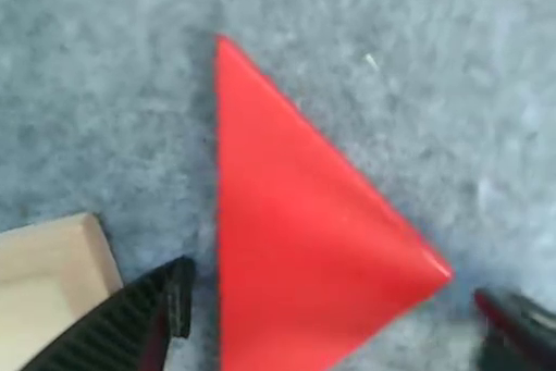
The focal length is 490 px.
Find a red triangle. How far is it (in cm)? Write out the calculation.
Position in the image: (322, 263)
Opposite edges: (218, 237), (417, 234)
Apparent size = sqrt((417 - 218)^2 + (237 - 234)^2) = 199 px
Physical size ≈ 4.3 cm
Distance = focal length * physical size / apparent size = 490 * 4.3 / 199 = 10.6 cm
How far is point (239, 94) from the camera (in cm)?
10.1
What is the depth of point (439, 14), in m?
0.095
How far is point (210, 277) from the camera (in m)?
0.117
